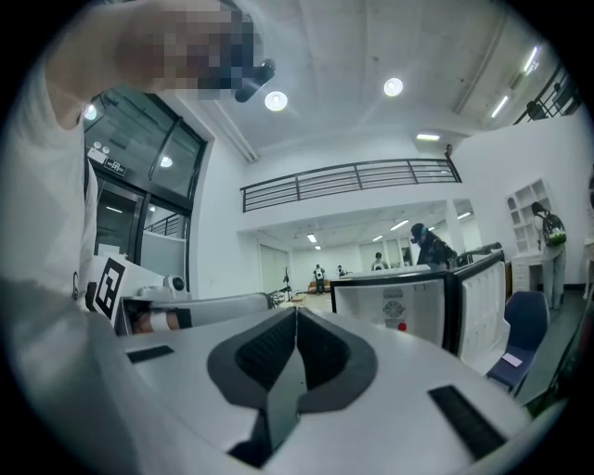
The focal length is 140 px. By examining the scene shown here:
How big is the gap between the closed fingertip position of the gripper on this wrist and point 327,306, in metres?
5.627

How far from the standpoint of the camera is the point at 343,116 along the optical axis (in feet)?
9.955

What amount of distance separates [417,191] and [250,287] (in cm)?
494.5

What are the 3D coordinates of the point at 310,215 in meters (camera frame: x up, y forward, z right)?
(0.488, 3.040, 0.227)

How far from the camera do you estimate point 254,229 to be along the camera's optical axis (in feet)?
11.088

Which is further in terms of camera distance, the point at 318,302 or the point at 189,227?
the point at 318,302

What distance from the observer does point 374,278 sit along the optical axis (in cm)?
43.7

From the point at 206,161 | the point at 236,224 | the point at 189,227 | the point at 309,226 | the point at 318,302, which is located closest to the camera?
the point at 189,227

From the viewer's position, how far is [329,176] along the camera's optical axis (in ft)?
10.942

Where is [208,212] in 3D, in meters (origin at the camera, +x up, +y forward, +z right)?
(0.504, 2.498, -1.862)

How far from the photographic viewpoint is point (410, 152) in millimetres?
3046

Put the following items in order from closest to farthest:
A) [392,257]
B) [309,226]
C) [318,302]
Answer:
1. [309,226]
2. [318,302]
3. [392,257]

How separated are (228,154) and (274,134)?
1.411m

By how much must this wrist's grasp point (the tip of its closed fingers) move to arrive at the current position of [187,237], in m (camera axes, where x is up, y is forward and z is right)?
(0.067, 2.125, -2.135)

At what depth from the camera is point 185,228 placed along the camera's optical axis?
226.8 centimetres

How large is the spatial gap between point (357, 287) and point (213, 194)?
10.666 feet

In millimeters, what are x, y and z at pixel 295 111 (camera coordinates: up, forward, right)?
(3261, 2863, -119)

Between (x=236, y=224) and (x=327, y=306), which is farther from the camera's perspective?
(x=327, y=306)

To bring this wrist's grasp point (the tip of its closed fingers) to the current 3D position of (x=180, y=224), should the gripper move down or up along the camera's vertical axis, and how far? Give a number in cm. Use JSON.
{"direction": "up", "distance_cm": 32.2}

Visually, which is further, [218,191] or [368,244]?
[368,244]

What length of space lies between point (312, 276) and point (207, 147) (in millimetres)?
7072

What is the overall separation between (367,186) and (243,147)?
3.653 metres

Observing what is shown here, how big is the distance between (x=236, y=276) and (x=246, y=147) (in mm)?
3677

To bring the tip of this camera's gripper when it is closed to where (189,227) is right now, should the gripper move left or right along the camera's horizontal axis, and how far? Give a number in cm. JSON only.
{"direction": "left", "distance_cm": 213.3}

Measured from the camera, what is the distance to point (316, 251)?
7534 millimetres

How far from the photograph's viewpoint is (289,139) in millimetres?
3659

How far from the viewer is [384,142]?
326.9cm
